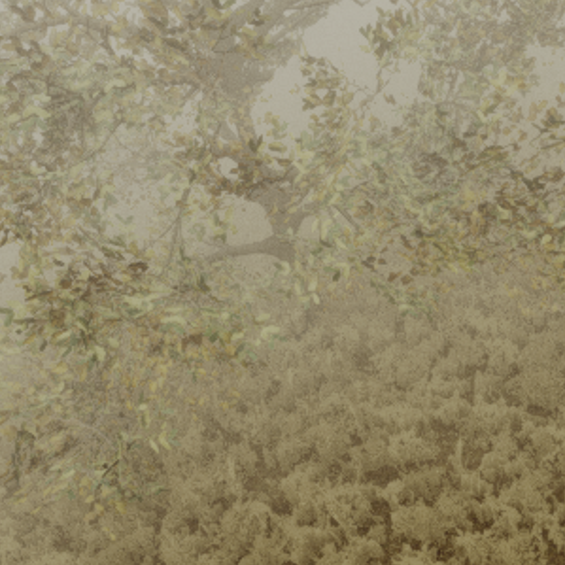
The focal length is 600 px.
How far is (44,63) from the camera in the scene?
621 centimetres

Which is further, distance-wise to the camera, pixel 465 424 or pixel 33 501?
pixel 33 501

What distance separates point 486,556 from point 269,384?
4715 millimetres

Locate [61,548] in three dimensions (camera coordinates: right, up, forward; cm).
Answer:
(-305, -378, 909)

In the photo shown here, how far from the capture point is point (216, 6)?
5.83m

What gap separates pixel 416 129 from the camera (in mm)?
8319

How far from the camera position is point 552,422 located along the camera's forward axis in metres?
7.63

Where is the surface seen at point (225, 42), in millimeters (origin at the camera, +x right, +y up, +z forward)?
(-760, 3487, 8894)

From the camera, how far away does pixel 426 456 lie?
8199mm

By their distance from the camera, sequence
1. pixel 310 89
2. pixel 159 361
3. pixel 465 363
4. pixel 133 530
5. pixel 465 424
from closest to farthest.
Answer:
pixel 159 361 → pixel 310 89 → pixel 465 424 → pixel 133 530 → pixel 465 363

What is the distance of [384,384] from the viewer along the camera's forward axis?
968 cm

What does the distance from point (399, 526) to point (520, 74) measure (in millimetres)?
6673

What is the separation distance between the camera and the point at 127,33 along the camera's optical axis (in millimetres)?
8063

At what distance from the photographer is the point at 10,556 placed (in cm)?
872

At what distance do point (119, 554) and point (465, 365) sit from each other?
565 centimetres

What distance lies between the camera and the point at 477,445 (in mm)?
8065

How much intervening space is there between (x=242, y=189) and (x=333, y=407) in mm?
3873

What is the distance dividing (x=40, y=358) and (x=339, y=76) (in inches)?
210

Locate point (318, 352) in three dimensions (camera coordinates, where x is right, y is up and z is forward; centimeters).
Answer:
(65, -114, 990)

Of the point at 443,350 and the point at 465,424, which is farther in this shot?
the point at 443,350

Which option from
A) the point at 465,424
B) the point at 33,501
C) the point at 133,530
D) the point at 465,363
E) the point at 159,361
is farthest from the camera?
the point at 33,501

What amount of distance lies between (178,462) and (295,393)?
2073mm

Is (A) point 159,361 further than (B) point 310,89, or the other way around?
(B) point 310,89
